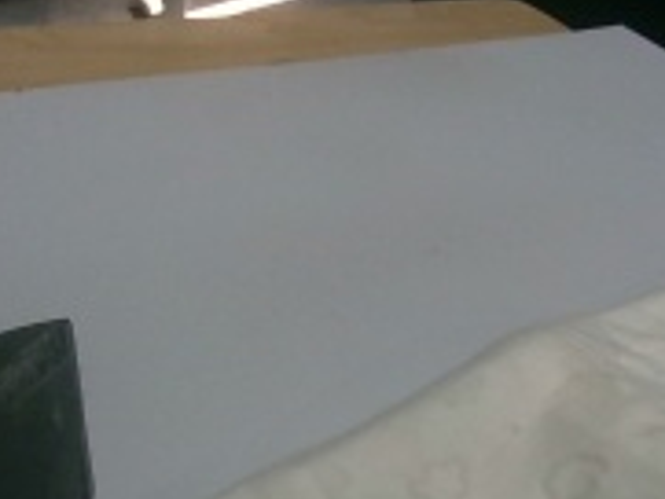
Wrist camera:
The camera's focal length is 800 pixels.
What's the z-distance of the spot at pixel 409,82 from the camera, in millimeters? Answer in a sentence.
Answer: The camera is separated from the spot at pixel 409,82 by 415 millimeters.
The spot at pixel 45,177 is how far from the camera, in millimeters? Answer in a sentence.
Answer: The camera sees the spot at pixel 45,177 at a depth of 295 millimeters.
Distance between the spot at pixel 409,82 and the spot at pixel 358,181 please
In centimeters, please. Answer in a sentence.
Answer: A string stretched from the spot at pixel 409,82 to the spot at pixel 358,181 would measure 10.6 centimeters.
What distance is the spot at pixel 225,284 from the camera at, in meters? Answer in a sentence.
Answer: In this image, the depth of the spot at pixel 225,284 is roughly 0.265 meters.
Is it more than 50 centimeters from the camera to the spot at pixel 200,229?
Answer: Nope
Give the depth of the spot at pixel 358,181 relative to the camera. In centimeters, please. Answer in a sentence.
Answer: The distance between the lens and the spot at pixel 358,181 is 33.1 centimeters.
